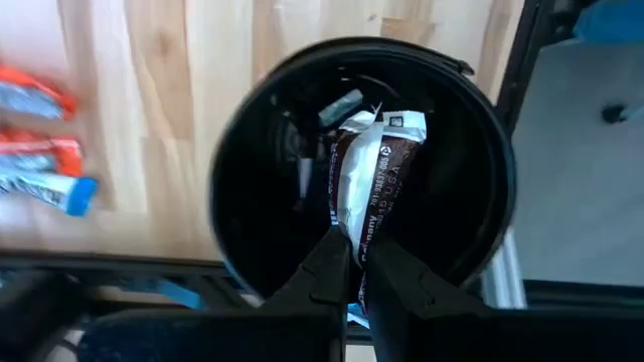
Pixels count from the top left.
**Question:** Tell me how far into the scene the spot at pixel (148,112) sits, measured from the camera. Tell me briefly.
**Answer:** Somewhere near 24.6 cm.

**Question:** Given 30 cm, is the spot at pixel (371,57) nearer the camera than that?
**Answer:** Yes

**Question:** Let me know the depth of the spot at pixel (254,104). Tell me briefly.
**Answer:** 13.4 cm.

